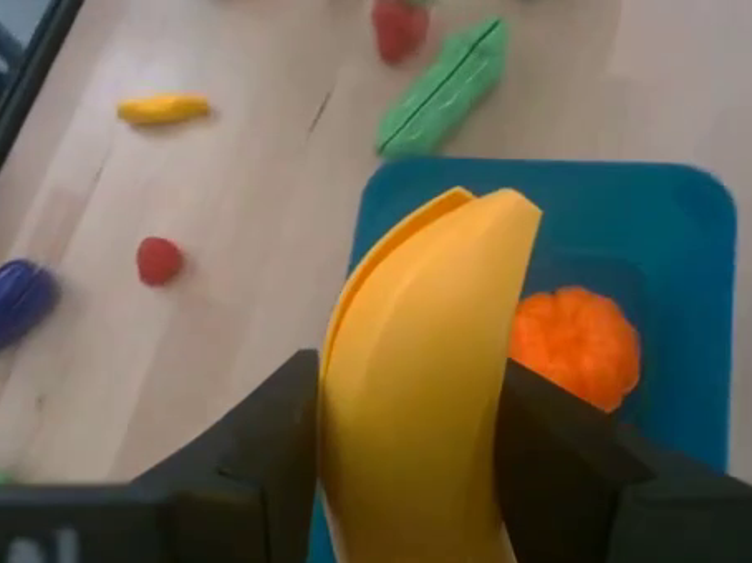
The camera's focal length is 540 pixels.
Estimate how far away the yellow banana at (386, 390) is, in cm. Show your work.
Real span ~ 2.9 cm
Endpoints: (318, 388), (500, 395)
Span in the image = sqrt((500 - 318)**2 + (395 - 388)**2) = 182 px
Distance = focal length * real span / span in the image = 540 * 2.9 / 182 = 8.6 cm
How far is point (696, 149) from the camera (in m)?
0.251
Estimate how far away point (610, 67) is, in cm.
27.4
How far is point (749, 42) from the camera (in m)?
0.258
